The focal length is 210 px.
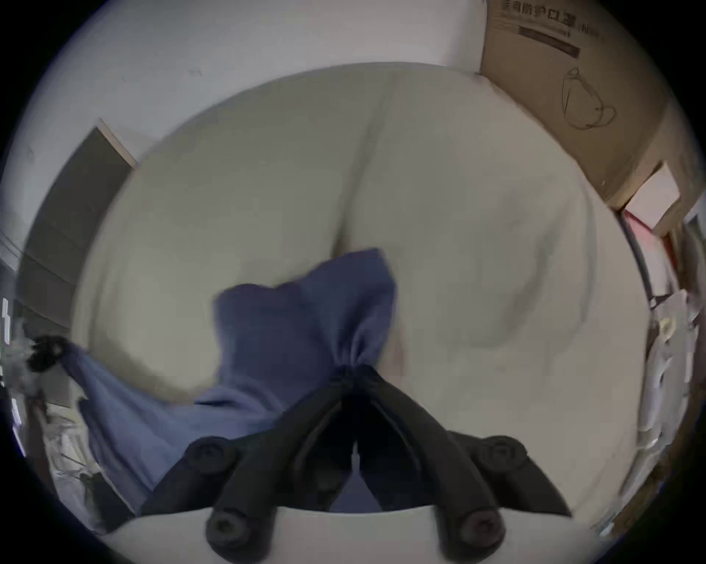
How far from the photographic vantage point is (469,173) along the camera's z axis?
0.161 metres

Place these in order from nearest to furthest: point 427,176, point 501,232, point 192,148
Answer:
point 501,232
point 427,176
point 192,148

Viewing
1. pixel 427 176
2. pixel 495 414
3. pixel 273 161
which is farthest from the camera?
pixel 273 161

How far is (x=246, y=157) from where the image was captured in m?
0.215

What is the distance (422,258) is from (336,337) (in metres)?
0.075

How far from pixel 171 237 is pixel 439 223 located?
0.288m

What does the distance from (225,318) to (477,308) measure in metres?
0.175

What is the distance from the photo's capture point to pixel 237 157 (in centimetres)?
22.0

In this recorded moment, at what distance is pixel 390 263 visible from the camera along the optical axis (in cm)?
13.6

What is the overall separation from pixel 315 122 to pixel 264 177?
0.119 metres

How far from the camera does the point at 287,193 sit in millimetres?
174

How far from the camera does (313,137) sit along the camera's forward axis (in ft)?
0.677

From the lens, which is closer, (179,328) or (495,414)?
(495,414)

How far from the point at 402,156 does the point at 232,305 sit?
198 millimetres

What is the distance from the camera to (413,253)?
0.449 feet

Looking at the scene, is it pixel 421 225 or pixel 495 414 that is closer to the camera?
pixel 495 414

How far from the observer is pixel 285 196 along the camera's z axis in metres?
0.172

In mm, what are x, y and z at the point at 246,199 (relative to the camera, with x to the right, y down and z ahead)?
(-106, -82, 180)

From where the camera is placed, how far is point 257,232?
0.531 feet

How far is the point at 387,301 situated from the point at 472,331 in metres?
0.058

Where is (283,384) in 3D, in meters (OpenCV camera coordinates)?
(-0.043, 0.064, 0.115)

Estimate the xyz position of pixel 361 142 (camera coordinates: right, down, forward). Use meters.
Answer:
(0.009, -0.149, 0.190)

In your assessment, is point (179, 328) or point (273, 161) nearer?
point (179, 328)
